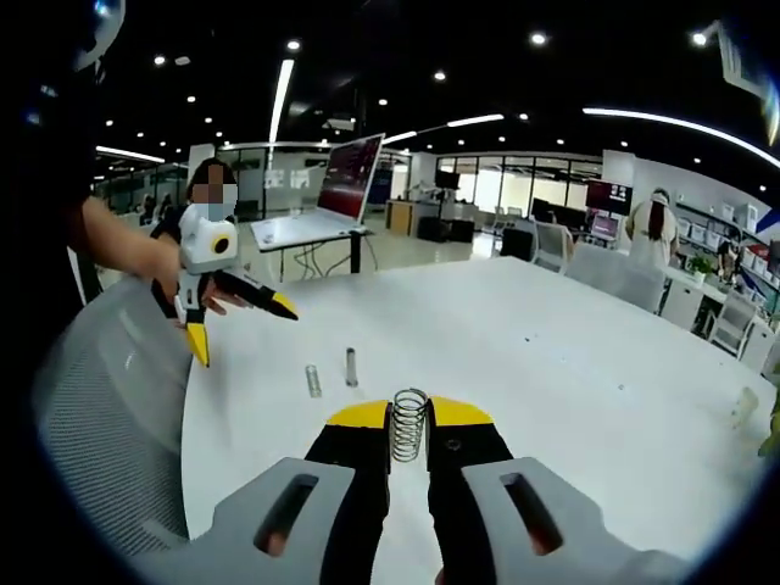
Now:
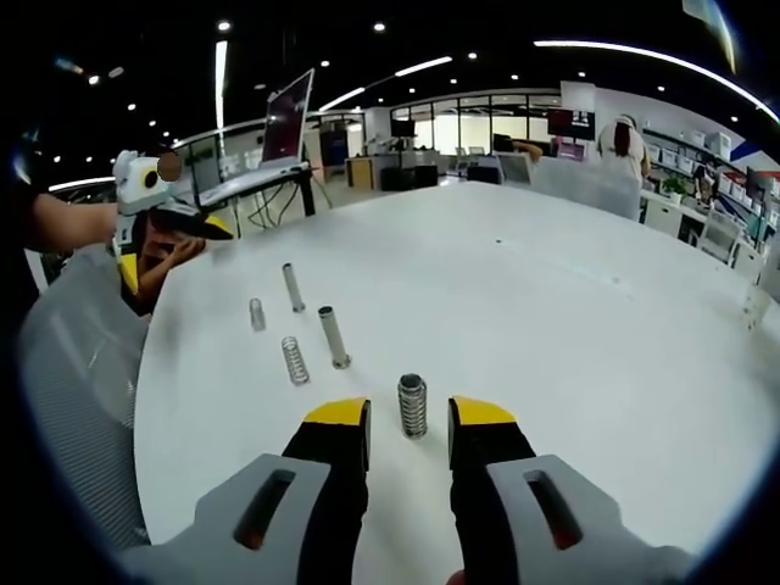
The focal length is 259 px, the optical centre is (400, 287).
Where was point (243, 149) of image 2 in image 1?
[290, 167]
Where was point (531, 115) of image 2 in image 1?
[572, 180]
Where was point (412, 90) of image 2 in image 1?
[461, 142]
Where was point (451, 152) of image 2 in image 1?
[490, 210]
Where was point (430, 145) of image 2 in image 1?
[471, 199]
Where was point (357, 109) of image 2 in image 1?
[406, 151]
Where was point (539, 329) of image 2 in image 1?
[544, 434]
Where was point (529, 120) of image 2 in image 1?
[569, 185]
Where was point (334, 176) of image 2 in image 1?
[373, 213]
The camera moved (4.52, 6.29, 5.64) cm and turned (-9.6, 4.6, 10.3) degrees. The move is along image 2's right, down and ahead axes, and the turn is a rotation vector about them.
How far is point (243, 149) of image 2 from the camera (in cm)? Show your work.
Same point in image 1: (290, 167)
Lens distortion: too large to triangulate
Depth ≈ 418.7 cm
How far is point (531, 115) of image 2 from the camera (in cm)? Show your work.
Same point in image 1: (572, 180)
Lens distortion: too large to triangulate
Depth ≈ 407.9 cm
